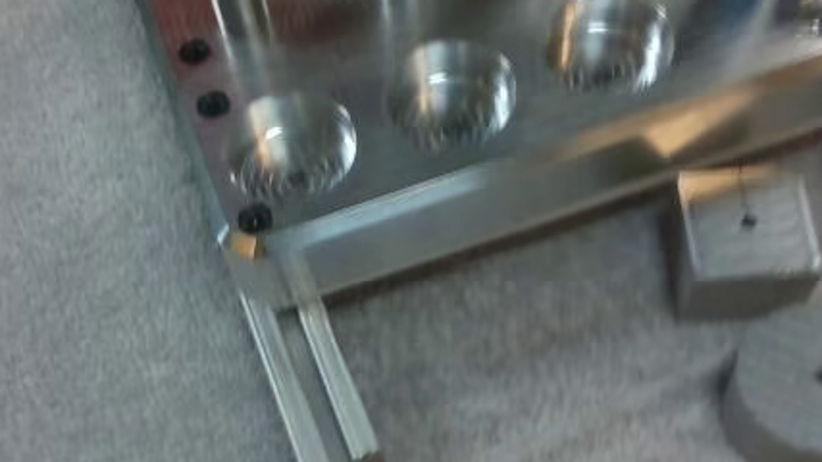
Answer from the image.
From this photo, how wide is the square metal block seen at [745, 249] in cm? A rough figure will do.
Close to 4 centimeters.
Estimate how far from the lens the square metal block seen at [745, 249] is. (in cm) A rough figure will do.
Its depth is about 36 centimeters.
